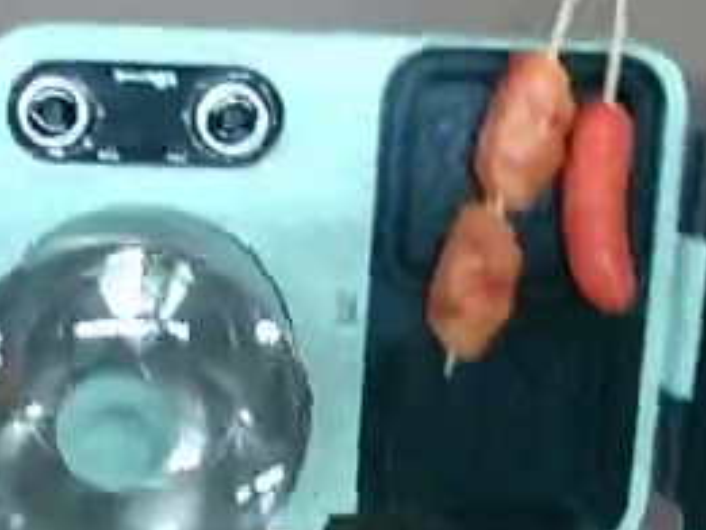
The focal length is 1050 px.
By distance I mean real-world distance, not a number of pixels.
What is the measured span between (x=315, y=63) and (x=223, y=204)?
0.268 ft

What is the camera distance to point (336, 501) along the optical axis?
549 mm

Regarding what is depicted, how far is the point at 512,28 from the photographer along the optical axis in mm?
568

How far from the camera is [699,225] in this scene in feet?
1.78

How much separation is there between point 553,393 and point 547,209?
0.09 meters

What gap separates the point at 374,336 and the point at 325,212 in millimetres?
68

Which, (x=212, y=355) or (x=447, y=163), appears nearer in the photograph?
(x=212, y=355)

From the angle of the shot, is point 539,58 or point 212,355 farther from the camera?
point 539,58

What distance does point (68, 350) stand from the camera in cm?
41.5

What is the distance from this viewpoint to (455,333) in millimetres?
518

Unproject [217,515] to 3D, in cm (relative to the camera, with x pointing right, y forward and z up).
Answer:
(-5.7, 44.1, -10.4)

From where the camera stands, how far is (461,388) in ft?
1.79

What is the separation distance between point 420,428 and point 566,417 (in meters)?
0.07

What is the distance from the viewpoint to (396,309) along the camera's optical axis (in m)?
0.53

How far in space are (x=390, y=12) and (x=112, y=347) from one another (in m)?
0.25

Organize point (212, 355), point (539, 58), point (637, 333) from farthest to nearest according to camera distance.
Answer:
point (637, 333) → point (539, 58) → point (212, 355)

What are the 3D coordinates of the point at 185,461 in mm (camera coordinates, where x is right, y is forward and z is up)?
(-69, 429, -80)

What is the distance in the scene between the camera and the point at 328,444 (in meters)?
0.54

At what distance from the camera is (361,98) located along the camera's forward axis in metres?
0.51

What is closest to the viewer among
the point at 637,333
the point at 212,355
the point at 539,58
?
the point at 212,355

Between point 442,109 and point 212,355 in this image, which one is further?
point 442,109

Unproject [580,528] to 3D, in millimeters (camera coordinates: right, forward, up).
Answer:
(113, 572, -134)

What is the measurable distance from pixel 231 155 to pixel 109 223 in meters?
0.07
